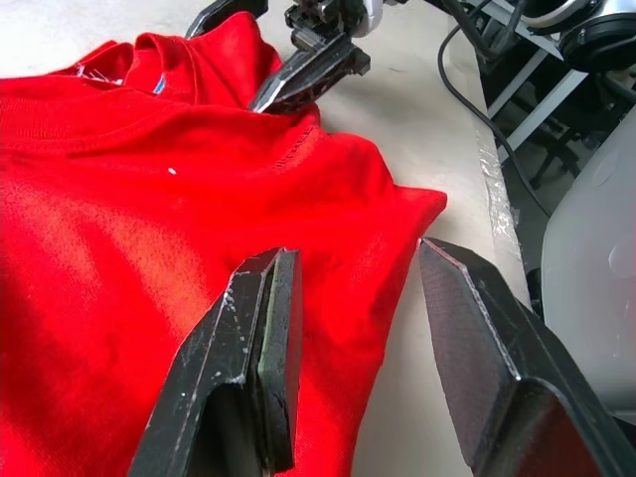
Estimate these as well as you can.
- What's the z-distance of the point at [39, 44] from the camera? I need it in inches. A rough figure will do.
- 8 inches
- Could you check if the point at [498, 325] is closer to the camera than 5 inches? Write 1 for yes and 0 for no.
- 1
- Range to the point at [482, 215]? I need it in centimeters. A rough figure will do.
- 27 centimeters
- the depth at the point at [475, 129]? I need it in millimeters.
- 350 millimeters
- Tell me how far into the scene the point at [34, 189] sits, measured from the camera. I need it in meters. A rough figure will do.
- 0.14 meters
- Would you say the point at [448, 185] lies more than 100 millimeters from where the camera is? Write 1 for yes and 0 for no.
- 1
